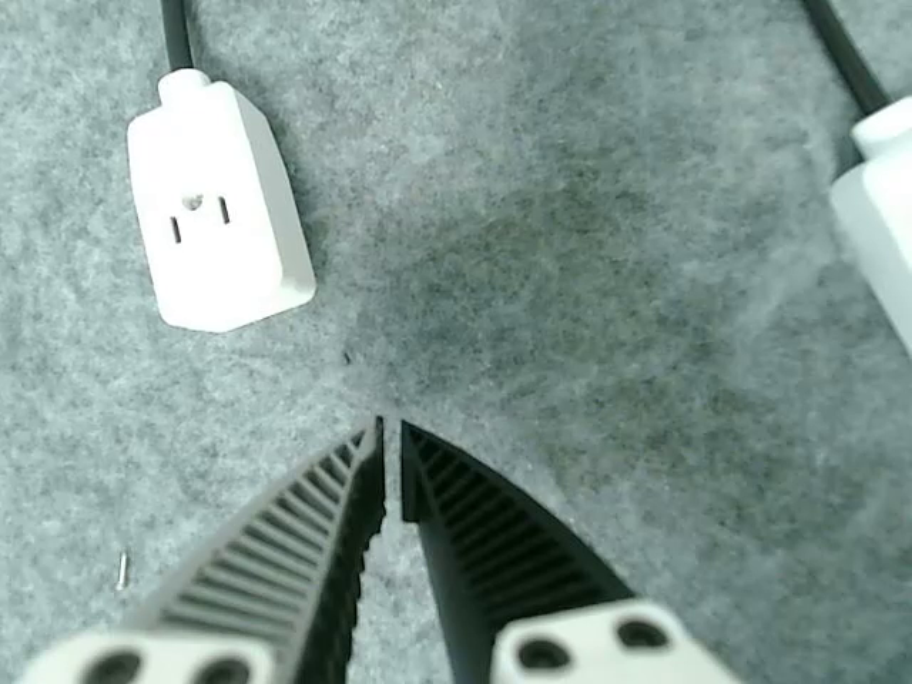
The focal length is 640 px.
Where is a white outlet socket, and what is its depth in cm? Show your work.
Position in the image: (215, 214)
Edges: (178, 70), (245, 323)
Apparent size = √((245 − 178)² + (323 − 70)²) = 262 px
Actual size ≈ 5.8 cm
Distance = focal length × actual size ÷ apparent size = 640 × 5.8 ÷ 262 = 14.2 cm
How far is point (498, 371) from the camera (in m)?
0.146
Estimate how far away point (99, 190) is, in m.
0.163
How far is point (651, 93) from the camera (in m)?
0.137
